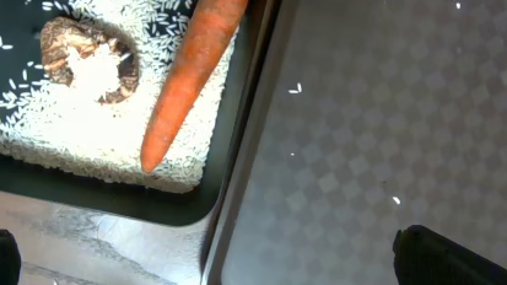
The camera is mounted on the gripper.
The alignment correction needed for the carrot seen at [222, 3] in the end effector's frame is 0.9 centimeters right and 2.5 centimeters up.
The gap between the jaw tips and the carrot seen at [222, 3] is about 16.6 centimeters.
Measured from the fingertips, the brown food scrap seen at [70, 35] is 17.8 centimeters away.
